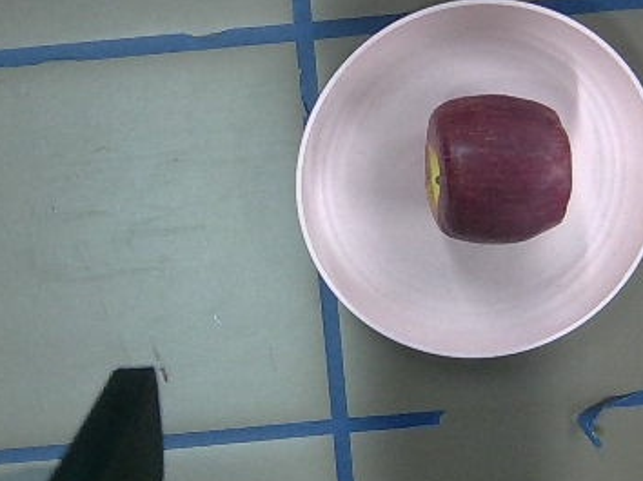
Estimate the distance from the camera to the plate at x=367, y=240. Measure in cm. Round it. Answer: 48 cm
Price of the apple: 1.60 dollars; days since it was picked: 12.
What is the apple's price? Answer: The apple's price is 1.60 dollars.
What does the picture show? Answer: A dark red apple lies on its side in a pale pink dish on a grey-green surface marked with blue tape.
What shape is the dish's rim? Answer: The dish's rim is round.
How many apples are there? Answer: There is one apple.
